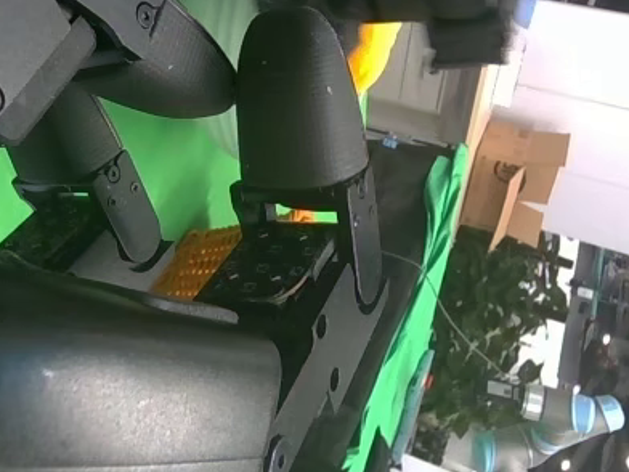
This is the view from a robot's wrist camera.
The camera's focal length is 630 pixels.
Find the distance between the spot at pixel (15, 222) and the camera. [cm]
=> 29 cm
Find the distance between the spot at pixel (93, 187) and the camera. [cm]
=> 17 cm
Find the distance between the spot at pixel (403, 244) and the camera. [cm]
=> 127 cm
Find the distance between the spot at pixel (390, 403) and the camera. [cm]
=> 135 cm
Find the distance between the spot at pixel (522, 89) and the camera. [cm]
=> 254 cm
